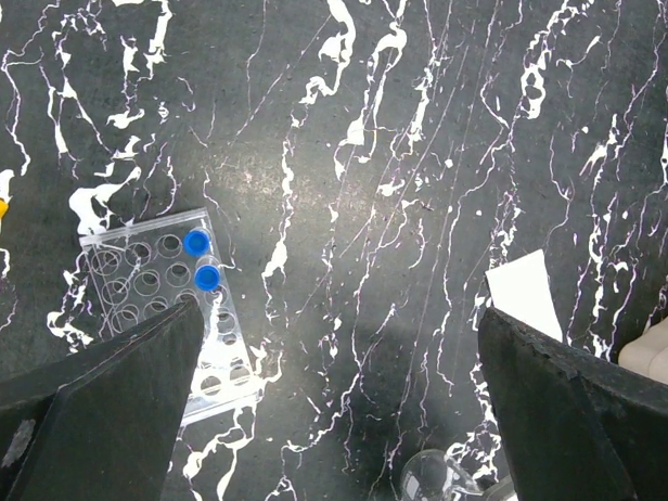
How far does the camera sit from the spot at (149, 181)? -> 12.3 inches
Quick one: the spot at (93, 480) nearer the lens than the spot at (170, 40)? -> yes
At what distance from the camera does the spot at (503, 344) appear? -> 4.9 inches
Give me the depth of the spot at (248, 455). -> 13.9 inches
